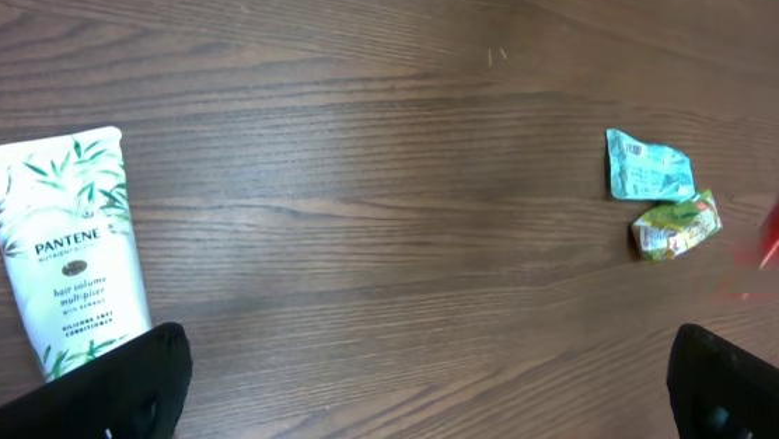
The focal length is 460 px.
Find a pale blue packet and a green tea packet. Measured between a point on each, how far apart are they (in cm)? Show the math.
Pale blue packet: pixel (652, 177), depth ≈ 54.3 cm
Green tea packet: pixel (670, 229), depth ≈ 52.7 cm
Difference in the image plane ≈ 6.2 cm
Depth difference = 54.3 - 52.7 = 1.6 cm
Total distance = sqrt(difference in the image plane^2 + depth difference^2) = sqrt(6.2^2 + 1.6^2) = 6.4 cm
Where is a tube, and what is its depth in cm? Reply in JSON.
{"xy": [51, 180], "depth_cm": 26.8}
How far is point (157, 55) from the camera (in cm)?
31.9
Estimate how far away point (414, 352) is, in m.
0.39
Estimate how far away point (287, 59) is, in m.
0.36
